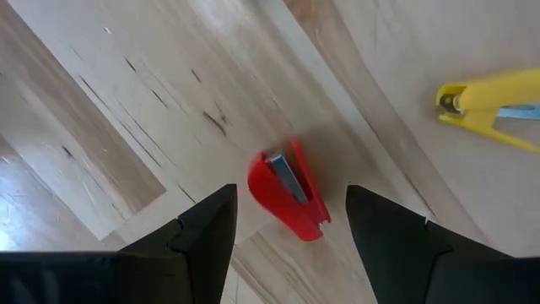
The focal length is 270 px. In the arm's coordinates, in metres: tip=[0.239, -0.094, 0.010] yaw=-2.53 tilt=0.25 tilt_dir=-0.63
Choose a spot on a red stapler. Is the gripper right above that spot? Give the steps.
Red stapler: at (282, 186)
Where the gripper would land: (297, 201)
Error right in the picture ≈ -0.005 m
Error up in the picture ≈ 0.006 m
Picture right, in the arm's axes = (cos(yaw), sin(yaw)) = (cos(-2.53), sin(-2.53)) = (-0.819, -0.574)
Picture up, in the arm's axes = (-sin(yaw), cos(yaw)) = (0.574, -0.819)
Move = error right * picture right + error up * picture up = -0.005 * (-0.819, -0.574) + 0.006 * (0.574, -0.819) = (0.008, -0.002) m
New position = tip + move = (0.239, -0.094) + (0.008, -0.002) = (0.247, -0.096) m
Length of the move = sqrt(0.008^2 + (-0.002)^2) = 0.008 m
Lined up (within 0.02 m)? 0.008 < 0.02, so yes
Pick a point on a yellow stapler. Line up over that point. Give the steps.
Yellow stapler: at (475, 101)
Where the gripper would land: (297, 201)
Error right in the picture ≈ 0.064 m
Error up in the picture ≈ 0.038 m
Picture right, in the arm's axes = (cos(yaw), sin(yaw)) = (cos(-2.53), sin(-2.53)) = (-0.819, -0.574)
Picture up, in the arm's axes = (-sin(yaw), cos(yaw)) = (0.574, -0.819)
Move = error right * picture right + error up * picture up = 0.064 * (-0.819, -0.574) + 0.038 * (0.574, -0.819) = (-0.031, -0.068) m
New position = tip + move = (0.239, -0.094) + (-0.031, -0.068) = (0.208, -0.162) m
Length of the move = sqrt((-0.031)^2 + (-0.068)^2) = 0.075 m
Lined up to begin with (within 0.02 m)? 0.075 >= 0.02, so no
